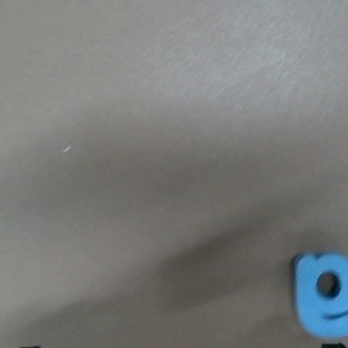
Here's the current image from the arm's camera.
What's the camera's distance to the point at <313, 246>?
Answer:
7.1 inches
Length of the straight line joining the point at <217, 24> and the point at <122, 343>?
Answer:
5.2 inches
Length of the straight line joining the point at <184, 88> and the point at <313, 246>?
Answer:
3.1 inches
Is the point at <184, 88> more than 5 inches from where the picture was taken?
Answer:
yes
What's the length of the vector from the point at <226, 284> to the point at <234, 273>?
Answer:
0.2 inches
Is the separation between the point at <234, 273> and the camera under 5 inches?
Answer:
no
